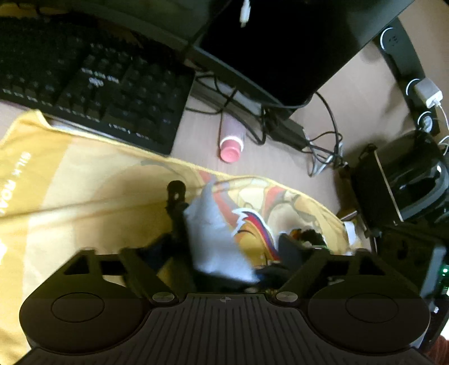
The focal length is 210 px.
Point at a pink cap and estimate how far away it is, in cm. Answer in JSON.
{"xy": [229, 154], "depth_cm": 28.2}
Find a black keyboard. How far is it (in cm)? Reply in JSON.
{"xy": [95, 81], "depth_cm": 18.2}
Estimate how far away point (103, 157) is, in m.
0.193
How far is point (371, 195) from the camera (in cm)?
38.6
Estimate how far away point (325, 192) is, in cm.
46.4
